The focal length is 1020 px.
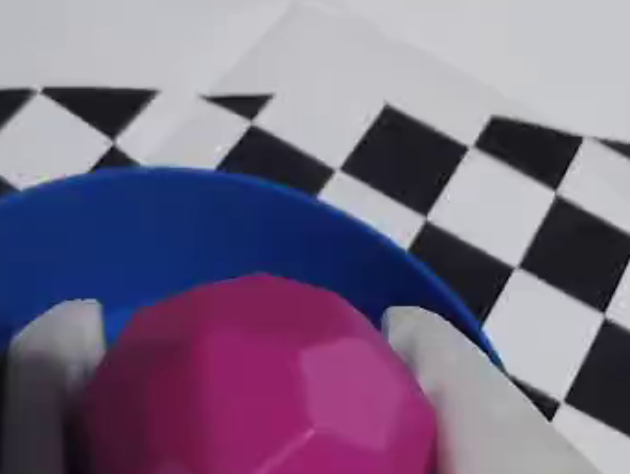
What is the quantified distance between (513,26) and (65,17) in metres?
0.101

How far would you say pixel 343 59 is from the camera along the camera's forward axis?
21.4cm

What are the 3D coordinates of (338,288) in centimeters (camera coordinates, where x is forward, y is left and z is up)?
(15.9, -0.4, -0.8)

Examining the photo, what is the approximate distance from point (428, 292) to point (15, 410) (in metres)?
0.069

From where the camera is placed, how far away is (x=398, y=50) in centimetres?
21.7

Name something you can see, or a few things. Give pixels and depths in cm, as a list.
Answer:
- matte magenta-pink faceted ball [262,441]: 8.1 cm

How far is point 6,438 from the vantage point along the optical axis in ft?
0.287

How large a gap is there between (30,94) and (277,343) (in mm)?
131

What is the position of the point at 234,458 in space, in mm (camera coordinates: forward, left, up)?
(81, 6, -18)

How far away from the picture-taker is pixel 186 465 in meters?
0.082

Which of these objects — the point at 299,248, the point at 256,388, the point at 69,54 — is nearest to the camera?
the point at 256,388

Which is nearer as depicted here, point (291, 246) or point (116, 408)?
point (116, 408)

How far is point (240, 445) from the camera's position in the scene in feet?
0.266

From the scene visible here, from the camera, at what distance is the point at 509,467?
0.284 feet

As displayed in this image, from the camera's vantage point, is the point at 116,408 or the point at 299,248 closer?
the point at 116,408

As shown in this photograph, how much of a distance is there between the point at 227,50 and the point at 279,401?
0.459 ft

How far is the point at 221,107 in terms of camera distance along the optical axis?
0.669 ft

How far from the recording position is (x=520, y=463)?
0.087 meters
